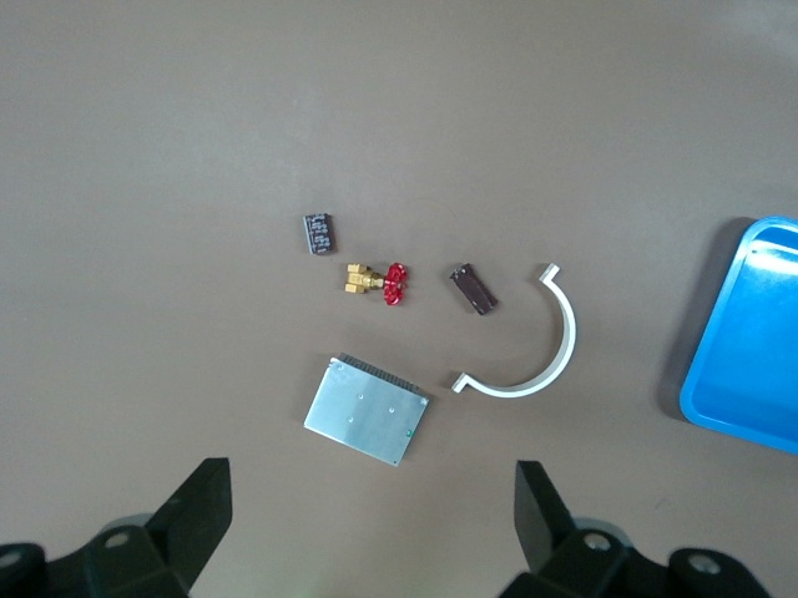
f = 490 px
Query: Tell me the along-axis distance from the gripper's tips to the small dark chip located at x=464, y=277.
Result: 42.7 cm
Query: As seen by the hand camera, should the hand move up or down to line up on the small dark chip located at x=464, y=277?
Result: Up
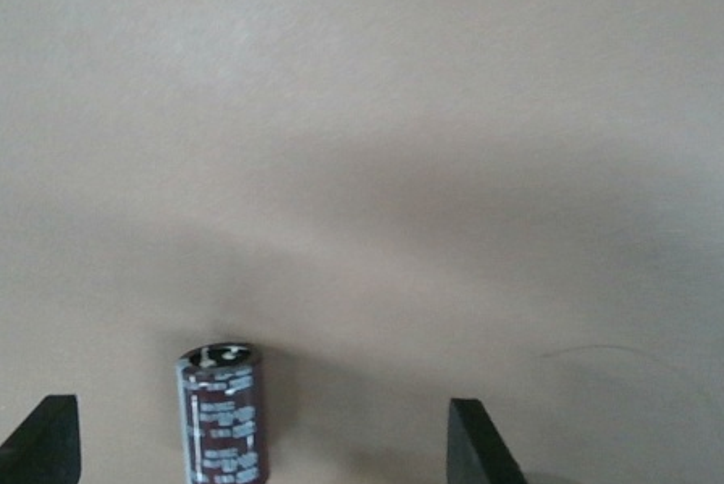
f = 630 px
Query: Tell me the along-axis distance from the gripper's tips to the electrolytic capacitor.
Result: 4.4 cm
